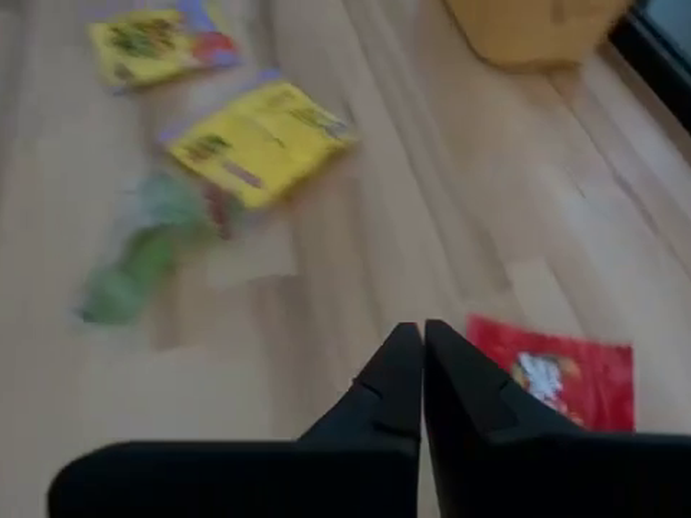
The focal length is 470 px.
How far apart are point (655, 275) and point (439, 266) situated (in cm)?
10.8

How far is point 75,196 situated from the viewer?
235mm

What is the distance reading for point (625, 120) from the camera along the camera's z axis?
0.28 metres

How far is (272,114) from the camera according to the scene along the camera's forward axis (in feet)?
0.85

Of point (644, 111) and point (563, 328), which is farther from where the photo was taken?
point (644, 111)

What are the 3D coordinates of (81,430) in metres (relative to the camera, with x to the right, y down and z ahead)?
(-0.098, 0.064, 0.177)

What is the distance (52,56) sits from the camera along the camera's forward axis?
292mm

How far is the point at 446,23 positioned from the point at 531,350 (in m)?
0.24

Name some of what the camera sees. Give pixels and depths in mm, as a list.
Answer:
- packet [554,377]: 193 mm

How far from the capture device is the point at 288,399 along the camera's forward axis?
0.19 metres

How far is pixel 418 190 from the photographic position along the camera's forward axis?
0.806ft

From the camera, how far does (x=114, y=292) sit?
0.671 feet

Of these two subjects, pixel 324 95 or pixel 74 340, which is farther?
pixel 324 95

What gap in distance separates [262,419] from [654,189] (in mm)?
239

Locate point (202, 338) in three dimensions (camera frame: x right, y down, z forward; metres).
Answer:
(-0.060, 0.033, 0.198)

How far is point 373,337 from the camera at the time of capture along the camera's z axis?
20.1cm

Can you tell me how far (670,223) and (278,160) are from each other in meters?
0.21
